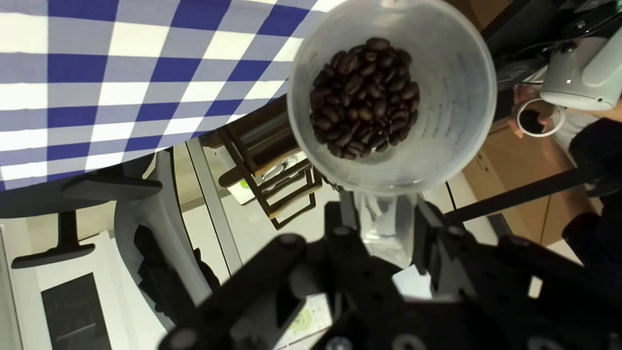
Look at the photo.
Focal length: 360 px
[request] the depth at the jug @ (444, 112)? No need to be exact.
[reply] Approx. 7 in.
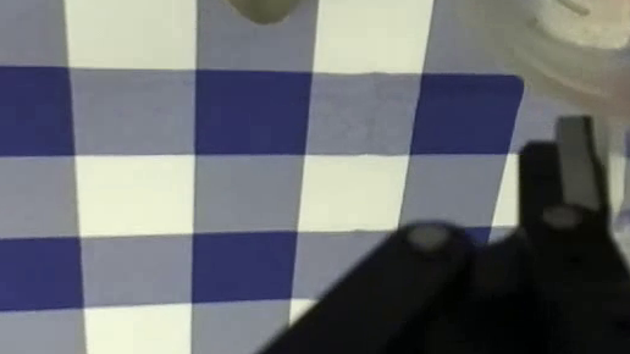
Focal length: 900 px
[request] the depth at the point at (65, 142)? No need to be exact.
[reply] Approx. 14 in.
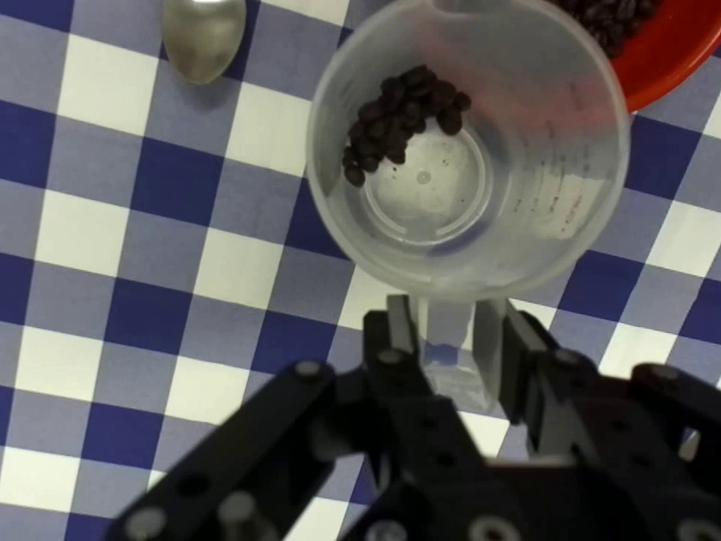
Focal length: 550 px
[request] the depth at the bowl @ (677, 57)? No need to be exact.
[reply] Approx. 10 in.
